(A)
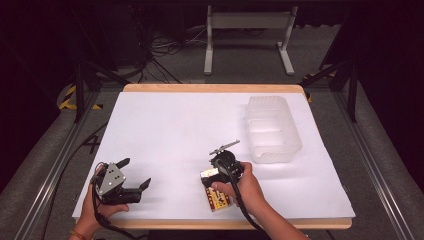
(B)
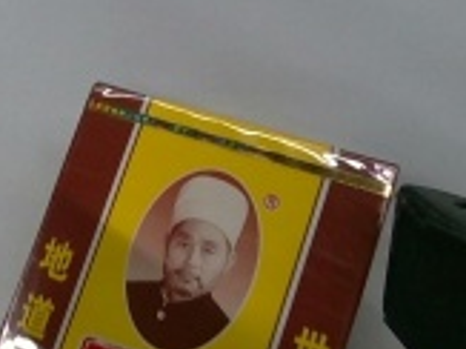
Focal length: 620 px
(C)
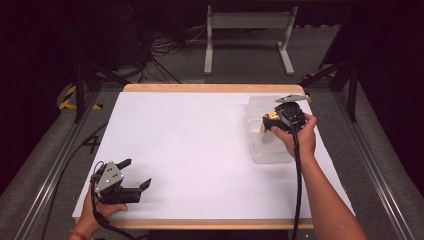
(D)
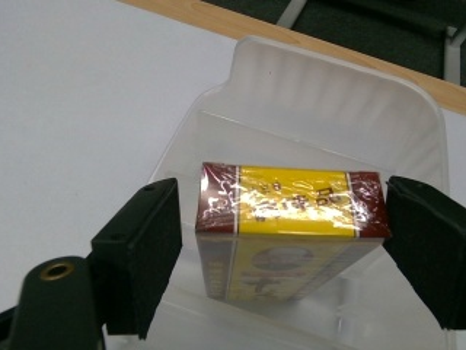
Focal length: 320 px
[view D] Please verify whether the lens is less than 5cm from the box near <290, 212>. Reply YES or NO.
NO
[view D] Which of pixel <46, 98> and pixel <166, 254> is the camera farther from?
pixel <46, 98>
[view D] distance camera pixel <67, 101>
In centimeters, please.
27.3
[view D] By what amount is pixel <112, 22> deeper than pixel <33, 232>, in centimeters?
11.0
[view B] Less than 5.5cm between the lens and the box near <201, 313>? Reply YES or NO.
NO
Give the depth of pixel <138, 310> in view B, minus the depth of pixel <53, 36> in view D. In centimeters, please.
-20.0
